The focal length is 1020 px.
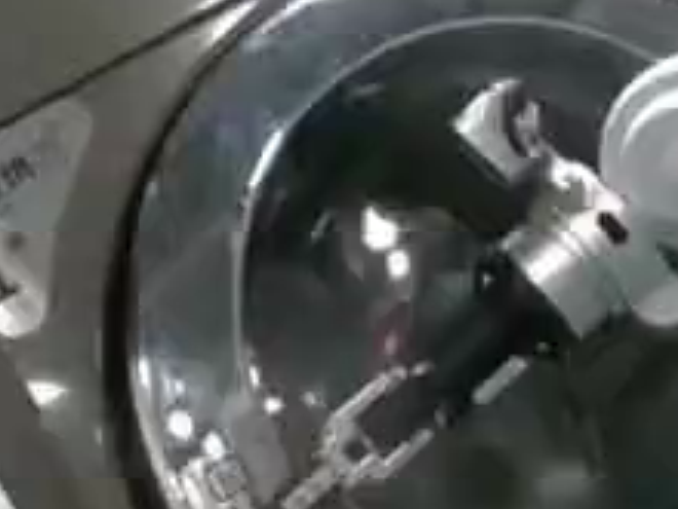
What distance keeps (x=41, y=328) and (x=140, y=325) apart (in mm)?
67

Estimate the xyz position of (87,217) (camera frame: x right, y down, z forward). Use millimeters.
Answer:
(-156, -21, 653)

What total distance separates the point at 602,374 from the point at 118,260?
1.136 feet

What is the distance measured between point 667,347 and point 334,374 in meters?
0.243

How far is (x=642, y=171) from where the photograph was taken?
465 millimetres

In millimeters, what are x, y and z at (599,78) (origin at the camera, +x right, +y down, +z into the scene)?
(185, -123, 729)

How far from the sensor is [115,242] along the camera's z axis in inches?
25.56

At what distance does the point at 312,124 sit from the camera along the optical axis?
0.671m

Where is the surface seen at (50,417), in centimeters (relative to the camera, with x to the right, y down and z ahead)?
(-17.2, 9.9, 61.4)

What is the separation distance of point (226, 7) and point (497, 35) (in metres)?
0.187

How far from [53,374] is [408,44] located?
311 millimetres

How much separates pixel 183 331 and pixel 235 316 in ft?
0.107

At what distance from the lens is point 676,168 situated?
0.458 m

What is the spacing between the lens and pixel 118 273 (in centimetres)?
63.9

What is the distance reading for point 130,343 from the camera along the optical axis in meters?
0.610

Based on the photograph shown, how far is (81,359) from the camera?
0.626 m

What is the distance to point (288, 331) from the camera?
67.7cm

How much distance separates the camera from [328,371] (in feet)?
2.209
